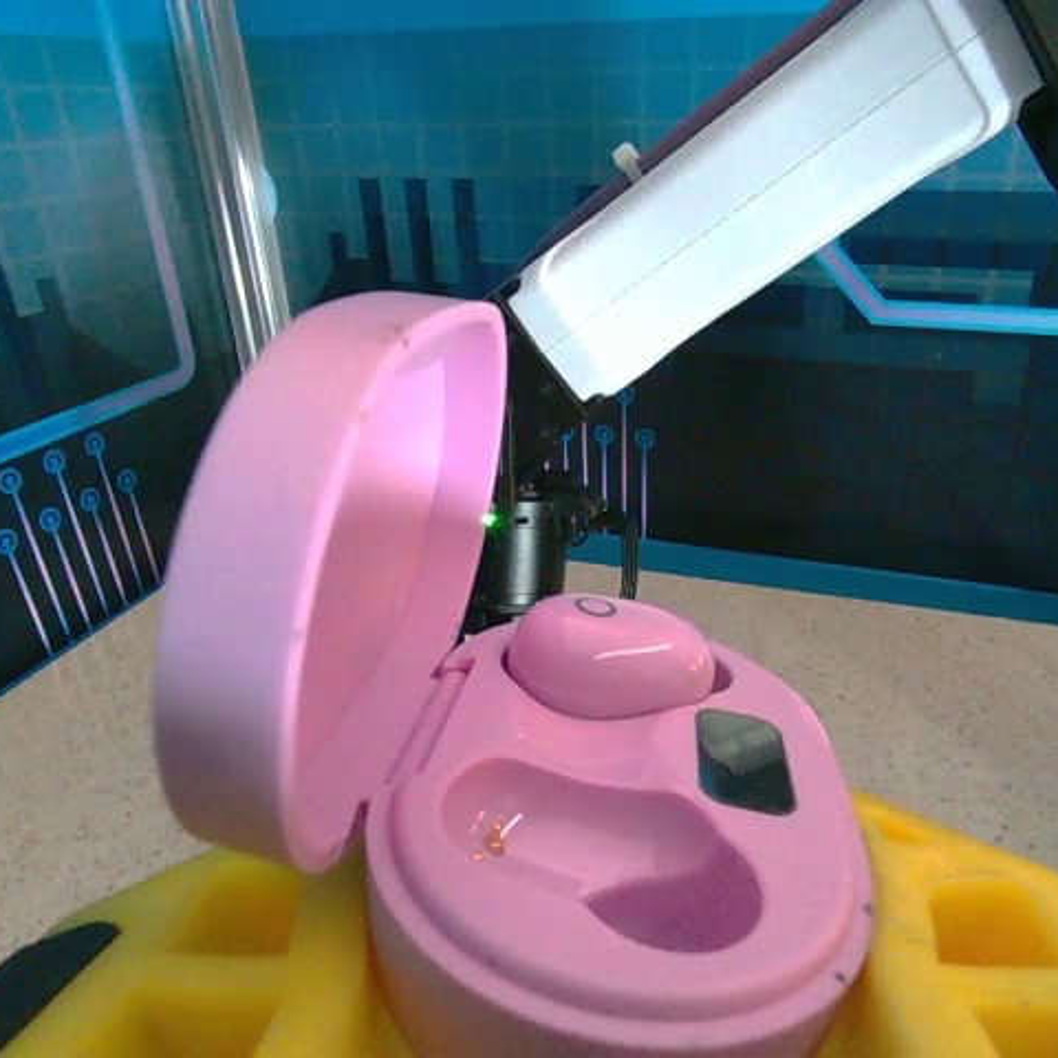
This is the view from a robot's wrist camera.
The lid would fall on which page of a book spread, right or left, if the image is printed as-is?
Left.
Suppose a cable pulls the pink earbud located at (598,660) and the lid toward the lens at the same speed. Does the lid arrive first?
Yes.
Compared with the lid, does the pink earbud located at (598,660) need the focus ring turned more toward infinity?
Yes.
Moving a pointer leftward across the image, is the pink earbud located at (598,660) reached after the lid?
No.
